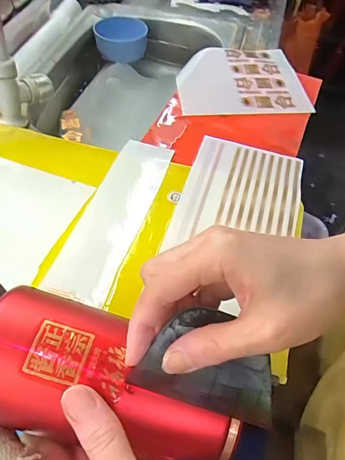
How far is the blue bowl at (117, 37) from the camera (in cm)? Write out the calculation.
Edge pixels: (93, 31), (148, 31)
Actual size ≈ 11.9 cm
Size in the image = 148 − 93 = 55 px
Focal length ≈ 350 px
Distance = focal length × actual size / size in the image = 350 × 11.9 / 55 = 75.7 cm
